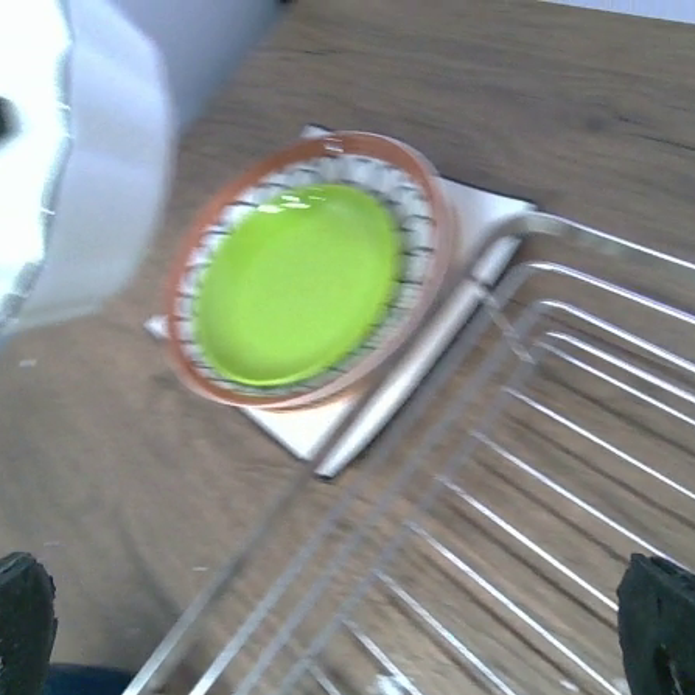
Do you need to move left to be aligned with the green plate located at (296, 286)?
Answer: yep
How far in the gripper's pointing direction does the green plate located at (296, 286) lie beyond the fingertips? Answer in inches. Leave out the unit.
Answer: 12.8
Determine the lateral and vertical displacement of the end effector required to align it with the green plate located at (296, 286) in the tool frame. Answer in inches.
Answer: left 1.0, down 2.0
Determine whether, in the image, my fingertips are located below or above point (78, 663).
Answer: above
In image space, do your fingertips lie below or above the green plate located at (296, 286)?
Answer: below
